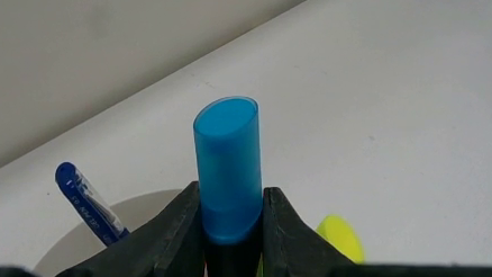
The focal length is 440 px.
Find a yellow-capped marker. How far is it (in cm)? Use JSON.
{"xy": [335, 230], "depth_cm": 18.2}
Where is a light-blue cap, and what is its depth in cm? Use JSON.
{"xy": [227, 125], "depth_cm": 10.8}
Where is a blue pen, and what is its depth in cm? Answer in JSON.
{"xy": [105, 224], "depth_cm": 17.4}
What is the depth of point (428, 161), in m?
0.388
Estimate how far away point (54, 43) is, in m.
0.367
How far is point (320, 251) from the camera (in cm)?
8.9
